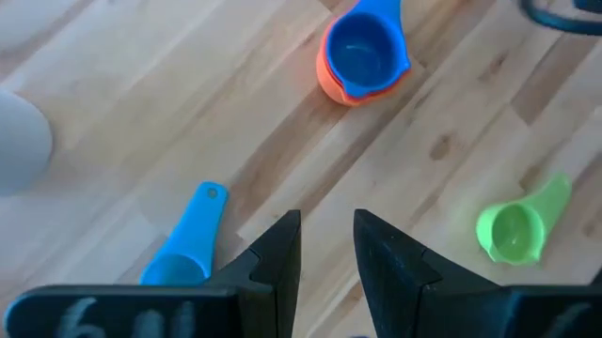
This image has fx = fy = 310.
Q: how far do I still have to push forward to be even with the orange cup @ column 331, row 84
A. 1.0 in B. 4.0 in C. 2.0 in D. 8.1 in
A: D
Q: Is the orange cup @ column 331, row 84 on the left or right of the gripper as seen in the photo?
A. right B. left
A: A
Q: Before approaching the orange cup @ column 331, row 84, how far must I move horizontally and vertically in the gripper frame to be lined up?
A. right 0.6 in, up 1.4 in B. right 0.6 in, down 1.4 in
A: A
